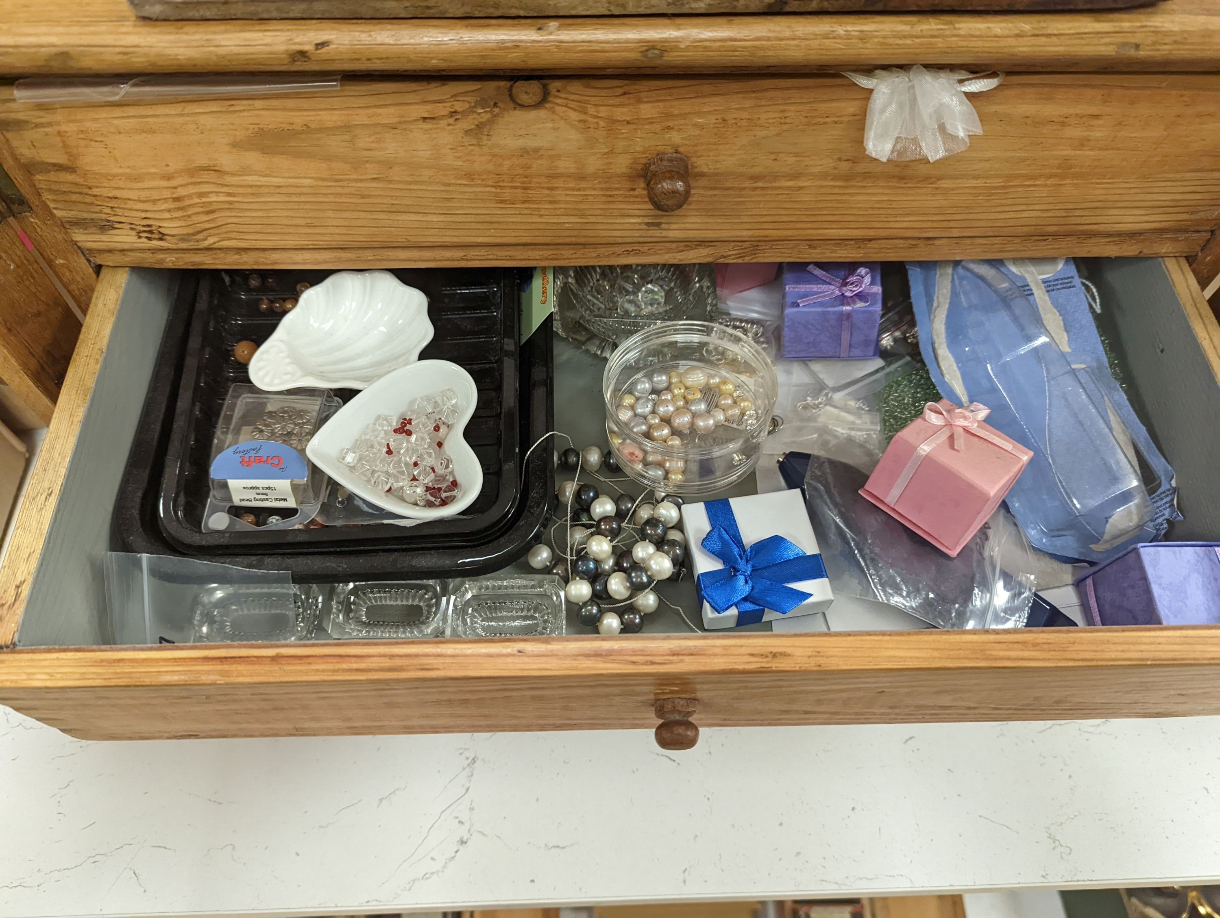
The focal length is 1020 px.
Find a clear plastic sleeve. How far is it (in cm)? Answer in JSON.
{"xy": [908, 555], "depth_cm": 45.3}
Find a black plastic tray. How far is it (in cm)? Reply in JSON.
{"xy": [373, 538], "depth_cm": 41.6}
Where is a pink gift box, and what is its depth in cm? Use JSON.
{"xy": [946, 474], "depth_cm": 42.2}
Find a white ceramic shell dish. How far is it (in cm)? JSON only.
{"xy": [344, 334], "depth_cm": 46.0}
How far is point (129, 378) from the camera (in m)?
0.424
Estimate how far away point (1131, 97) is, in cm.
37.9
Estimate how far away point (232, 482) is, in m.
0.423
